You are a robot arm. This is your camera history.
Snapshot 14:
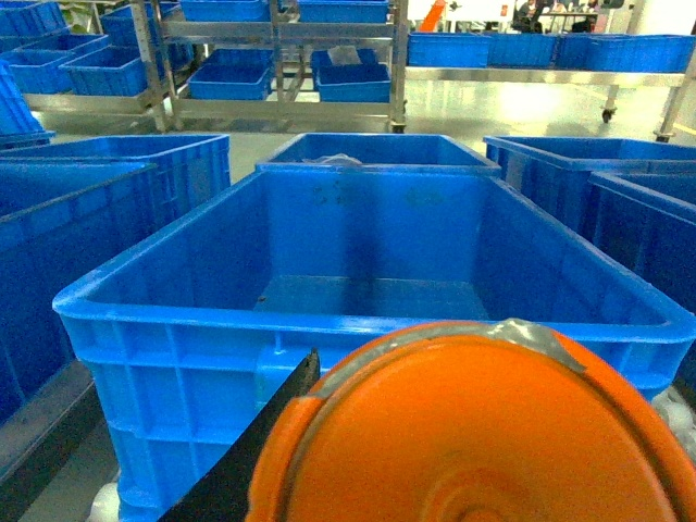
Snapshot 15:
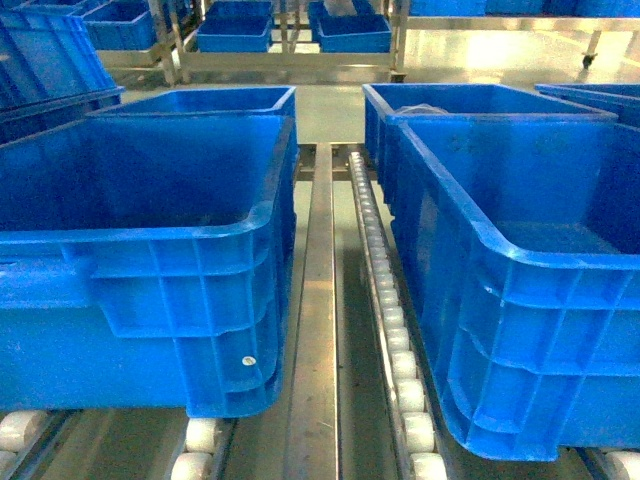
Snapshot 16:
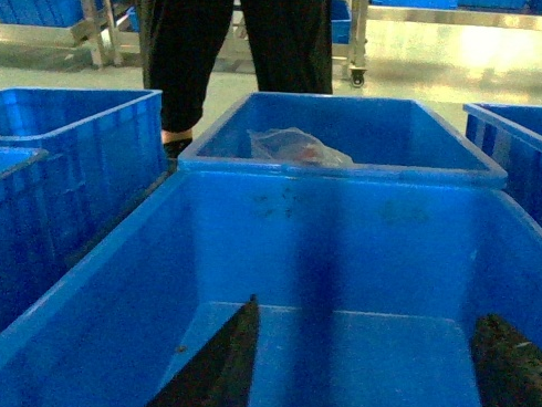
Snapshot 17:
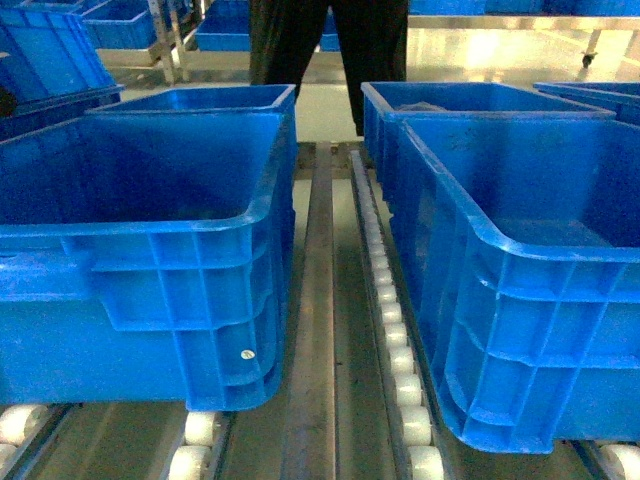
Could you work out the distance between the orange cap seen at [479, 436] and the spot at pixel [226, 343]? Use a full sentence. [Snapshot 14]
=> Between the orange cap seen at [479, 436] and the spot at pixel [226, 343], the distance is 15.7 cm.
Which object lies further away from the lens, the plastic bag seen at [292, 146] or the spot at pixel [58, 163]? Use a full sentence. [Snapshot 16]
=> For the plastic bag seen at [292, 146] versus the spot at pixel [58, 163], the deeper object is the plastic bag seen at [292, 146].
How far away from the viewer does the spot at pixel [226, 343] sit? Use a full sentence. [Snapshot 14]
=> The spot at pixel [226, 343] lies at roughly 21.0 cm from the camera.
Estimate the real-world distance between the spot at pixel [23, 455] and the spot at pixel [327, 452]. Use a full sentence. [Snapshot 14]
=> Taking depth into account, the spot at pixel [23, 455] and the spot at pixel [327, 452] are 34.2 cm apart.
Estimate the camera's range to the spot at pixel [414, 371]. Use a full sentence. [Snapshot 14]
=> The distance from the camera to the spot at pixel [414, 371] is 8.5 cm.
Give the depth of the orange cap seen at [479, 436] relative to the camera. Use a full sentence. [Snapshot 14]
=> The z-distance from the camera to the orange cap seen at [479, 436] is 7.8 cm.
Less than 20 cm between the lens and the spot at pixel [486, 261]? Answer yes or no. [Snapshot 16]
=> no
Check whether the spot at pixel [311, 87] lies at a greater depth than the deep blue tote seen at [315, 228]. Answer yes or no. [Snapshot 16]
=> yes
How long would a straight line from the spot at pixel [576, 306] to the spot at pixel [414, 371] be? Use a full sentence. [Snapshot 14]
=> The spot at pixel [576, 306] and the spot at pixel [414, 371] are 26.2 cm apart.
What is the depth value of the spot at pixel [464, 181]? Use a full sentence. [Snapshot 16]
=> The distance from the camera to the spot at pixel [464, 181] is 42.3 cm.
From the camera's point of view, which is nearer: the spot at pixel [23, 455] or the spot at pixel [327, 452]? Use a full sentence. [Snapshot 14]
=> Comparing how far the spot at pixel [23, 455] and the spot at pixel [327, 452] are from the camera, the nearer is the spot at pixel [327, 452].
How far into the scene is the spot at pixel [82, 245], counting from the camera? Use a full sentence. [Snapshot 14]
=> The distance between the lens and the spot at pixel [82, 245] is 45.6 cm.
